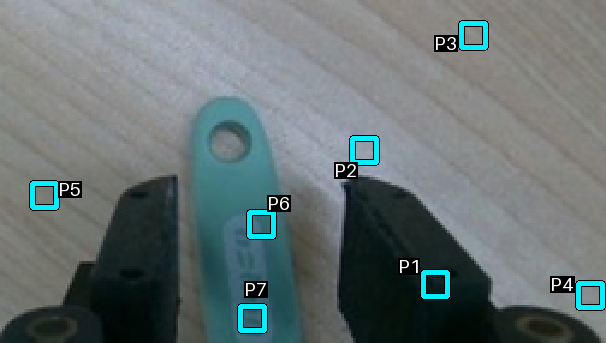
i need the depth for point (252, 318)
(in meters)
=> 0.117
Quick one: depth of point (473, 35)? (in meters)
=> 0.132
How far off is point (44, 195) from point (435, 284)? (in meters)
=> 0.078
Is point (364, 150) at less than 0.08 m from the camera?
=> Nope.
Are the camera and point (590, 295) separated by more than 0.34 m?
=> Nope.
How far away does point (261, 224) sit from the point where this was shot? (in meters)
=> 0.119
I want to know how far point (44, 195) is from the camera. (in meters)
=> 0.115
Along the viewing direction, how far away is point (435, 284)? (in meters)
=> 0.073
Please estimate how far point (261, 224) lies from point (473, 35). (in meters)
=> 0.057
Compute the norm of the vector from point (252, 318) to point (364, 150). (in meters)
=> 0.040
